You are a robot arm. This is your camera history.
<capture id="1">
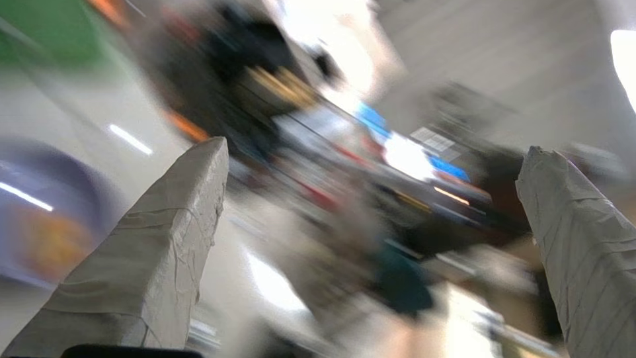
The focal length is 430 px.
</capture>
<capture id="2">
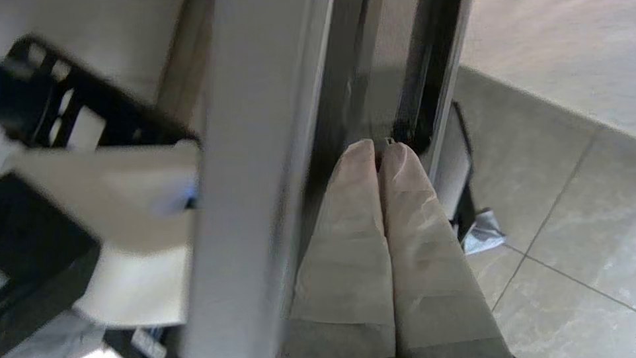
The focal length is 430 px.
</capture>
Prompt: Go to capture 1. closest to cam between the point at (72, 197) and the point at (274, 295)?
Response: the point at (72, 197)

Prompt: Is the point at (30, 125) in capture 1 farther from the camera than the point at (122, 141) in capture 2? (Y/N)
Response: Y

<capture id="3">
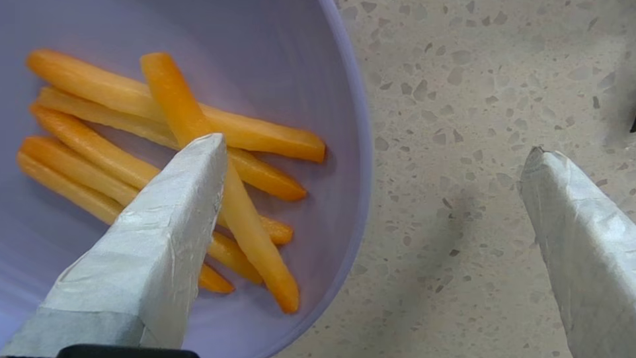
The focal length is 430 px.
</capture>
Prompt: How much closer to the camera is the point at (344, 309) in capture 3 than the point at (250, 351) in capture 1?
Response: 61.1 cm

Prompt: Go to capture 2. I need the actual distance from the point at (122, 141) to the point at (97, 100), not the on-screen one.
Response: 5.7 cm

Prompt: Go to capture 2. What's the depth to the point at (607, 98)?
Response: 30.1 cm

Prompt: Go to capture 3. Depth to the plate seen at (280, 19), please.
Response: 12.8 cm

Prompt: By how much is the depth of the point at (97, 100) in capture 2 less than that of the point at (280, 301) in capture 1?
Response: 42.1 cm

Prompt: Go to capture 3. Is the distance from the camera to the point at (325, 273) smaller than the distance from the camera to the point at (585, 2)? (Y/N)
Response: N

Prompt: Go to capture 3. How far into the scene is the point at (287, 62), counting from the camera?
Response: 13.4 cm

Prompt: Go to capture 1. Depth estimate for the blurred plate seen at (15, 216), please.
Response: 57.0 cm

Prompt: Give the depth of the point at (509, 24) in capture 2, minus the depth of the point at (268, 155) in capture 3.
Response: 17.0 cm

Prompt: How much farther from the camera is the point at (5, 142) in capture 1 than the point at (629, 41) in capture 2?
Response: 31.2 cm

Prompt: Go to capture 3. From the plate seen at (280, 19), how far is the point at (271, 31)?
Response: 0.5 cm

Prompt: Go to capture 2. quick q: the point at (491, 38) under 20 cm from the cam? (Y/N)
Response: N

